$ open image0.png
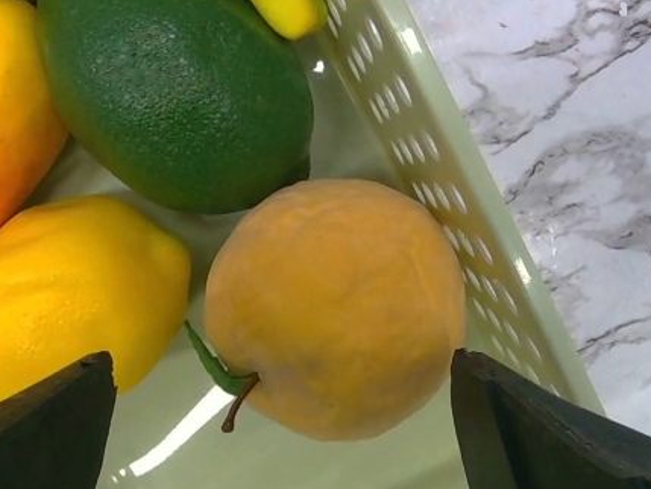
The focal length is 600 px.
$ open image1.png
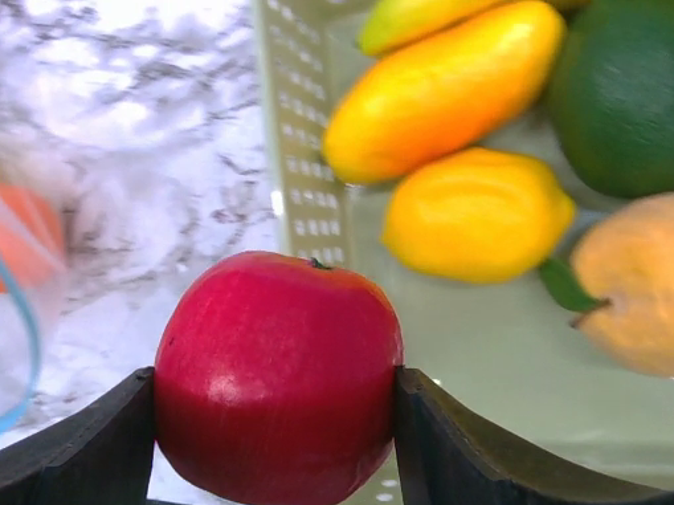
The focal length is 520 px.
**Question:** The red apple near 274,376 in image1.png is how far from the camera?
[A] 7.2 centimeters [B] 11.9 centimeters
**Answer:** B

